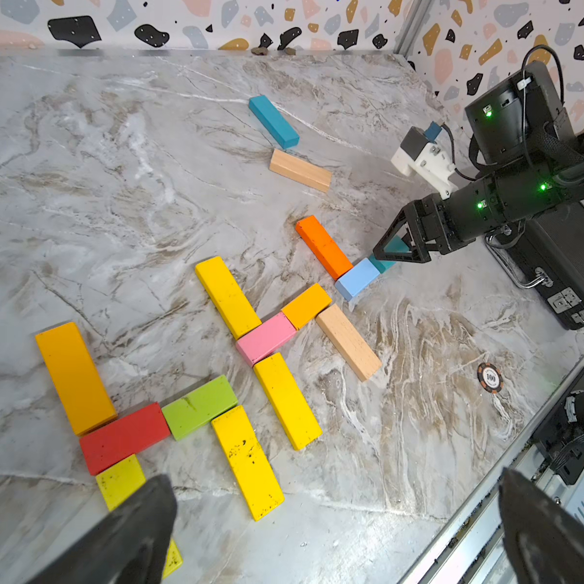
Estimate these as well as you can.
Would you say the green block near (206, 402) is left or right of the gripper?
The answer is left.

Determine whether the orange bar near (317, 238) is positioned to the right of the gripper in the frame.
No

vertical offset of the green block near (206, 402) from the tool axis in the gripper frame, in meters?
The gripper's vertical error to the green block near (206, 402), expressed in its own frame, is 0.126 m down.

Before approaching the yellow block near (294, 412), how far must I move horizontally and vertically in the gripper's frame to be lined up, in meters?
Move the gripper 0.041 m left and 0.150 m down.

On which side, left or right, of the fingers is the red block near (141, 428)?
Left, I think.

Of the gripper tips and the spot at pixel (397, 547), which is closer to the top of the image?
The gripper tips are closer to the top edge than the spot at pixel (397, 547).

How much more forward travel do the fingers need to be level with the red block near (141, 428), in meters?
The red block near (141, 428): 0.140 m.

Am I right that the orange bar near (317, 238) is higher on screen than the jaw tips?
Yes.

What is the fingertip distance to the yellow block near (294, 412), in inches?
I'd put it at 9.5 in.

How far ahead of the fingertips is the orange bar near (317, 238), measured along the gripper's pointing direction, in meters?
The orange bar near (317, 238): 0.358 m.

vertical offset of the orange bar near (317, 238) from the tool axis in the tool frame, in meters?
The up/down move of the end effector in its own frame that lines it up with the orange bar near (317, 238) is 0.035 m down.

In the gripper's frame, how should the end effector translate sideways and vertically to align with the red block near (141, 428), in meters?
To line the gripper up with the red block near (141, 428) in its own frame, it should move 0.164 m left and 0.125 m down.

